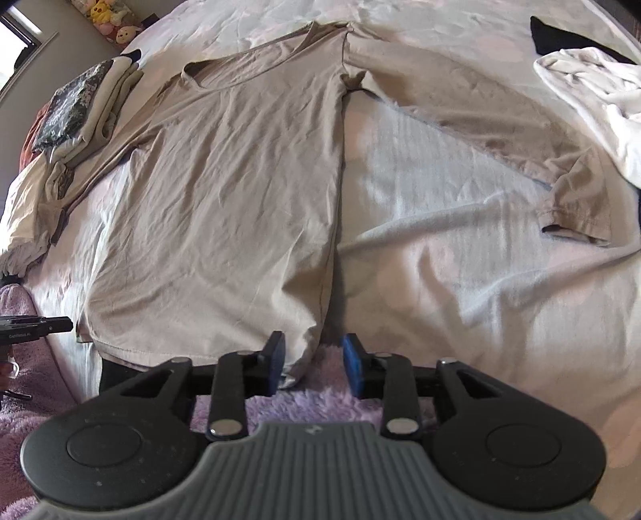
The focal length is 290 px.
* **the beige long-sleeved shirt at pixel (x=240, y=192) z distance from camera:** 0.320 meters
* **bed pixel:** (x=460, y=280)
